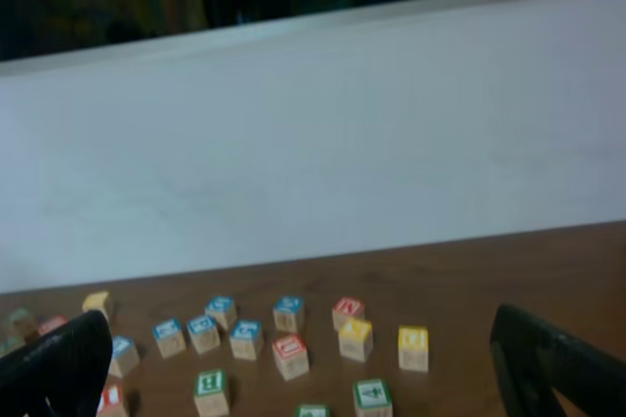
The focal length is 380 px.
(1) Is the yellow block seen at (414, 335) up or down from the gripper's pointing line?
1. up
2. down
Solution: 2
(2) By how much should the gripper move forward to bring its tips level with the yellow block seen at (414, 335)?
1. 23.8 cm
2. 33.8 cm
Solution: 1
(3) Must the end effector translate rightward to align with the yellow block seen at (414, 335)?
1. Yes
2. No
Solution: 1
